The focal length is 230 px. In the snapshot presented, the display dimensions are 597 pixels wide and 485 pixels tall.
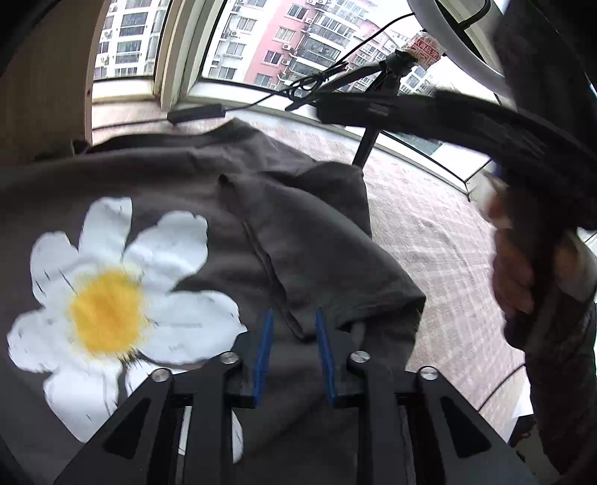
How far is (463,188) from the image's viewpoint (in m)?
0.665

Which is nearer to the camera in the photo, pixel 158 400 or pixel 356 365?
pixel 158 400

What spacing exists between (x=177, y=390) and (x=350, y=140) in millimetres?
501

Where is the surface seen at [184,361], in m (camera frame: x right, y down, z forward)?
(-0.085, 0.084, 0.146)

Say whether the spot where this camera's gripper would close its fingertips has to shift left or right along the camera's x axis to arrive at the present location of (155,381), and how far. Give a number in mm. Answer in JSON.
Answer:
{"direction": "left", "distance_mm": 49}

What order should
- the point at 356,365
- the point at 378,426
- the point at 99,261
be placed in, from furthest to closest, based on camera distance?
the point at 99,261 > the point at 356,365 > the point at 378,426

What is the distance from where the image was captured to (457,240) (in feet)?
1.536

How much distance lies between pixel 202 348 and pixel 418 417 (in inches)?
6.11

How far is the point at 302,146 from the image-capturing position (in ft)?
1.152

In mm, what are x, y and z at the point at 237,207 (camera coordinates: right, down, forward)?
(-57, -42, 216)

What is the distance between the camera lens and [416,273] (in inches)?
13.04

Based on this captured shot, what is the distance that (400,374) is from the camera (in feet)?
0.227

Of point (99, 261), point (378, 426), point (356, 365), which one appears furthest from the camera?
point (99, 261)

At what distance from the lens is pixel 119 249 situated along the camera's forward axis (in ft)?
0.530

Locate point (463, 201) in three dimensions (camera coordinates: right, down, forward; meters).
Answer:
(0.607, -0.180, 0.659)

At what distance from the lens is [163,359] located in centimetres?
14.0

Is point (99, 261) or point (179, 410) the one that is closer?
point (179, 410)

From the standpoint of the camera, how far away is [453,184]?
0.640 meters

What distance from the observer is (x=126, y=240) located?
16.7cm

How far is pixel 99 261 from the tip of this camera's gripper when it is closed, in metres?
0.177

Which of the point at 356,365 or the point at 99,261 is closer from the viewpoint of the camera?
the point at 356,365

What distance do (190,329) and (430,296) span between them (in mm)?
340

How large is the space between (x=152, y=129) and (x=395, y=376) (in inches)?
14.24

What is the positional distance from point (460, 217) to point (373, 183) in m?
0.388

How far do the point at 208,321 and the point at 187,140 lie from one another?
0.219 meters

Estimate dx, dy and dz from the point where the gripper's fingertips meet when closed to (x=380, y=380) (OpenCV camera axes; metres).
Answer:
(0.028, 0.008, -0.067)
